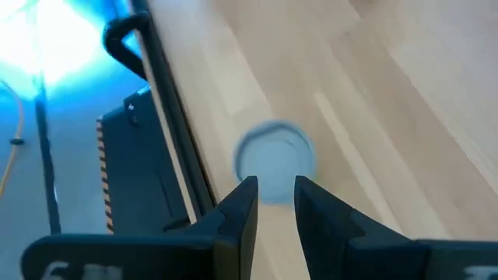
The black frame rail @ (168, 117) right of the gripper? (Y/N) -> N.
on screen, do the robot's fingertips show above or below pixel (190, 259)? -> Above.
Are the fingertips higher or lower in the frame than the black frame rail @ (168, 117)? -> Lower.
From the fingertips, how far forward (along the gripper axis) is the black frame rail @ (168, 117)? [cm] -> About 20.1cm.
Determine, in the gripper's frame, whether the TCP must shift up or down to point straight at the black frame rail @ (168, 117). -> Down.
